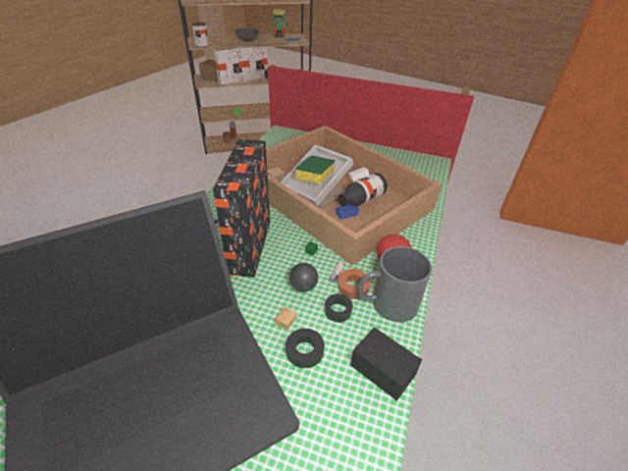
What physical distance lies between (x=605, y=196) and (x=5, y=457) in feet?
7.434

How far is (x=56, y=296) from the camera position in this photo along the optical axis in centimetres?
55.4

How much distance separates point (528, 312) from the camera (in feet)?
5.258

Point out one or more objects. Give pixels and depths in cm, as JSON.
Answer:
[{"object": "sponge", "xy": [315, 169], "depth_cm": 90.3}, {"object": "bottle", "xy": [363, 190], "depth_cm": 88.3}, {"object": "laptop", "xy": [131, 349], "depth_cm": 62.2}, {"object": "block", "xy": [286, 318], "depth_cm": 67.4}]

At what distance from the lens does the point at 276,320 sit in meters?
0.674

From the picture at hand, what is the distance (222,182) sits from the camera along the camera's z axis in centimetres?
64.6

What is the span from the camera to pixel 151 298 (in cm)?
61.8

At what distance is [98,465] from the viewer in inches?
19.60

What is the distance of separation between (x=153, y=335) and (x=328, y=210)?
0.481 m

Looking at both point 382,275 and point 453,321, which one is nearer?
point 382,275

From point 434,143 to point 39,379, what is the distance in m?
1.066

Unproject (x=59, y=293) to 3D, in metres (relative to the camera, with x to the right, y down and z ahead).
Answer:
(-0.368, 0.084, 0.555)

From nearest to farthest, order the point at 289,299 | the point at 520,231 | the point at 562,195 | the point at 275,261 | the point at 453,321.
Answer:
the point at 289,299 → the point at 275,261 → the point at 453,321 → the point at 562,195 → the point at 520,231

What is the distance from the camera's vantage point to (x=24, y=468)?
0.493 metres

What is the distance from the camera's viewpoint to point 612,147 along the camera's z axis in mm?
1678

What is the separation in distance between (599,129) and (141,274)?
1.900 meters

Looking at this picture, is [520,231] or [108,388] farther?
[520,231]

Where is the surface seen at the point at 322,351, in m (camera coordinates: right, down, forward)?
(0.014, 0.189, 0.624)
